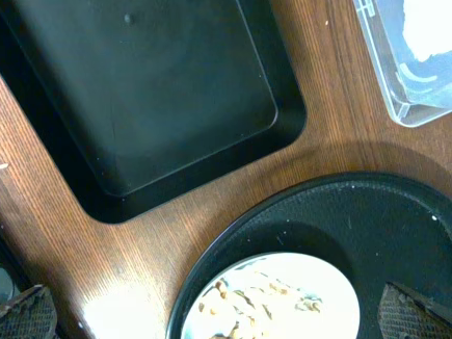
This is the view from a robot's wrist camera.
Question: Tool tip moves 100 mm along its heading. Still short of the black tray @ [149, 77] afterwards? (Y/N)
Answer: Y

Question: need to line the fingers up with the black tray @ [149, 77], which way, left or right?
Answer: To center on the black tray @ [149, 77], the arm must translate left.

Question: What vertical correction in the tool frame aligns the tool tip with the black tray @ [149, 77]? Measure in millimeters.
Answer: To line the gripper up with the black tray @ [149, 77] in its own frame, it must move 29 mm up.

